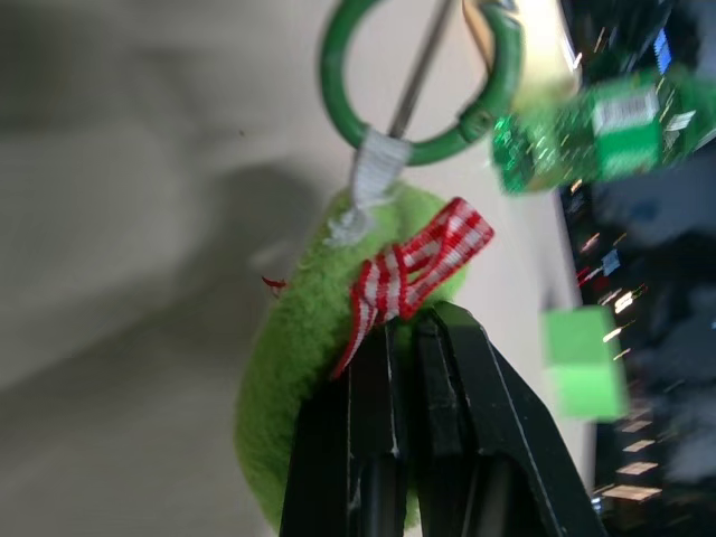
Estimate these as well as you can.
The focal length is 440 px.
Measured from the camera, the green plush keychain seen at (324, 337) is 68 millimeters away.
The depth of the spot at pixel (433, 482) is 61 millimeters.
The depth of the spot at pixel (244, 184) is 107 millimeters.
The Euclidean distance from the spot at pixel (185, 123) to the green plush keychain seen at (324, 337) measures 60 millimeters.
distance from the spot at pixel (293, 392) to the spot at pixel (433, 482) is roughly 24 millimeters
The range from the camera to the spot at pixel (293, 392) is 67 millimeters.
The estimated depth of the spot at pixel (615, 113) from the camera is 268 millimeters.
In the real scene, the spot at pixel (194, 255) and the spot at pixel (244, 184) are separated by 24 millimeters, point to point.
